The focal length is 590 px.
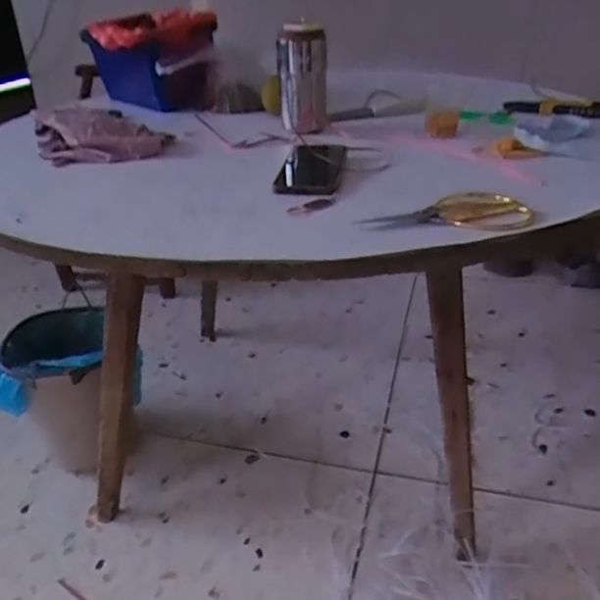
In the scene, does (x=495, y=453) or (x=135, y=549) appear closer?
(x=135, y=549)

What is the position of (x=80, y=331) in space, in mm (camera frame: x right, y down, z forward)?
(-452, 66, 1222)

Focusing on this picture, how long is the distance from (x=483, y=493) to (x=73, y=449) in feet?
2.48

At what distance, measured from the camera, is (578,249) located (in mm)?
656

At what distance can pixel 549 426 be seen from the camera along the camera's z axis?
1.23 metres

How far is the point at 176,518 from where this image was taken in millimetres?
1053

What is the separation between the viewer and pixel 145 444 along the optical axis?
123.5 cm

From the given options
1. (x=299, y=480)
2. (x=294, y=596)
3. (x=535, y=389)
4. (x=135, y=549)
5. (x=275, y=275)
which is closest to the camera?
(x=275, y=275)

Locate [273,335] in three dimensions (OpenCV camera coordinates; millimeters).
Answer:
(-69, 92, 1525)

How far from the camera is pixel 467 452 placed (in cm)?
89.8

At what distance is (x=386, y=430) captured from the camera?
123.2 cm

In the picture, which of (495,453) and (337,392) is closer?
(495,453)

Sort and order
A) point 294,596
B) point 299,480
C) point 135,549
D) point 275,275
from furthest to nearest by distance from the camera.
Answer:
1. point 299,480
2. point 135,549
3. point 294,596
4. point 275,275

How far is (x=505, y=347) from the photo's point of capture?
1.49 meters

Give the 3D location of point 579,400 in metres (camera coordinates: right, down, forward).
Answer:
(0.606, 0.217, 1.281)

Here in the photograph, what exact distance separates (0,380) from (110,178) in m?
0.46

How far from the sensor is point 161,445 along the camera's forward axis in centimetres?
123.6

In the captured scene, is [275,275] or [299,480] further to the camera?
[299,480]

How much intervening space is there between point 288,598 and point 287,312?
2.644 ft

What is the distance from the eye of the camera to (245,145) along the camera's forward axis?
871mm

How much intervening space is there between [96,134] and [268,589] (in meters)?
0.75

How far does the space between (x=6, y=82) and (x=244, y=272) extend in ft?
7.65

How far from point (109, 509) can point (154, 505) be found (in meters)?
0.09
